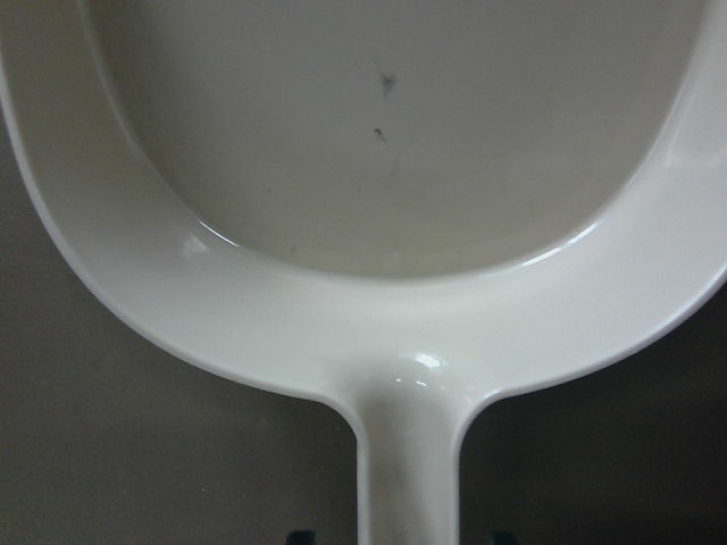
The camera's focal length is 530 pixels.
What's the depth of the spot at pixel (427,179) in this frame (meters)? I'd estimate 0.181m.
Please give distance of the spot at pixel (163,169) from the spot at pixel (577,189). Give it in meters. approx 0.144m
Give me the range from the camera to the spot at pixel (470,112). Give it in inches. 6.8in.
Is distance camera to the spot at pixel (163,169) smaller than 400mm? Yes
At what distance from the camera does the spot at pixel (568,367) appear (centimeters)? Depth: 17.3cm.
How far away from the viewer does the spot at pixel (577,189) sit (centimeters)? I'd say 18.3cm.
